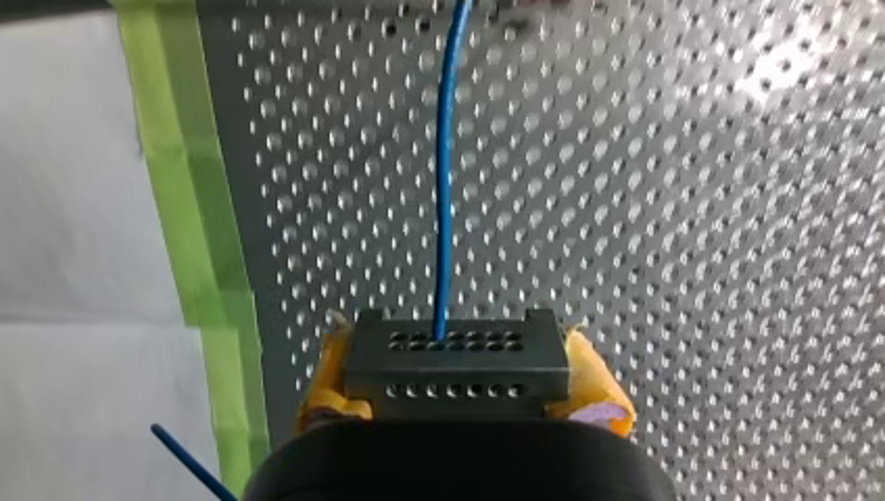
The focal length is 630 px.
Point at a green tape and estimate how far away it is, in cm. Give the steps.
Position in the image: (180, 188)
Edge pixels: (168, 248), (237, 233)
Apparent size = sqrt((237 - 168)^2 + (248 - 233)^2) = 71 px
True size ≈ 4.9 cm
Depth = focal length * true size / apparent size = 630 * 4.9 / 71 = 43.5 cm
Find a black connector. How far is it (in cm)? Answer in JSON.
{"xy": [456, 347], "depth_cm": 11.9}
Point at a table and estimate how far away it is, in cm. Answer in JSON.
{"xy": [677, 209], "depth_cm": 38.4}
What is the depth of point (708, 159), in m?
0.372
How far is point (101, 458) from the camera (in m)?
0.489
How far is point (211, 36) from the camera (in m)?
0.376
